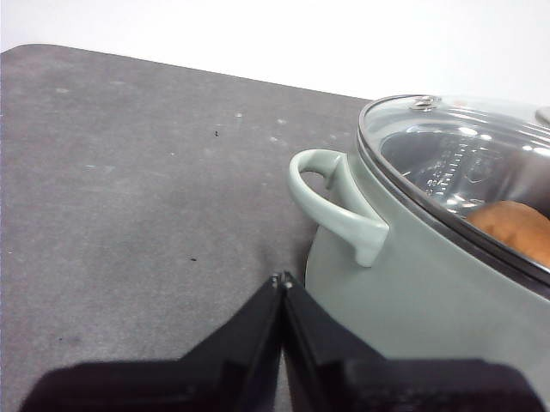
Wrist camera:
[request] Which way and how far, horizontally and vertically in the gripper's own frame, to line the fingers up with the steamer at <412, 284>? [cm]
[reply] right by 6.1 / down by 2.6
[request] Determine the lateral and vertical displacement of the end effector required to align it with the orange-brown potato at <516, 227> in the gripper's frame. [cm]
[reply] right by 14.1 / down by 2.2
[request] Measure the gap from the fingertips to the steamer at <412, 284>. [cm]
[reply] 8.0
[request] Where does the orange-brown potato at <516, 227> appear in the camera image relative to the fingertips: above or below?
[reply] above
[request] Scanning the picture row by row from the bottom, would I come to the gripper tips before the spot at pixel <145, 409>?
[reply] no
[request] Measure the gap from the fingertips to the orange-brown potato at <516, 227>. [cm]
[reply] 17.4
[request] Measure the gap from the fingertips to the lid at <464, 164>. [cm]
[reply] 24.3
